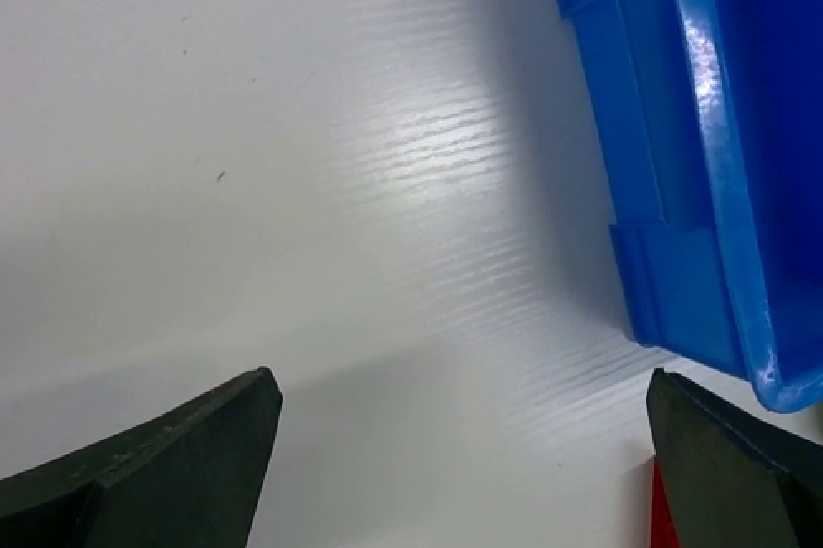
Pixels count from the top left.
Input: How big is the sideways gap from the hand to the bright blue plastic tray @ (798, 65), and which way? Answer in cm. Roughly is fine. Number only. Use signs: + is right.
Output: +13
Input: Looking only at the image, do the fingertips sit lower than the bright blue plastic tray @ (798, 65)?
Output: yes
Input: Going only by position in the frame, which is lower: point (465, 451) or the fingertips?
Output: point (465, 451)
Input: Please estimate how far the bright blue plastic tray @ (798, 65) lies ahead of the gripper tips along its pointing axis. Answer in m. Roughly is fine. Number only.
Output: 0.15
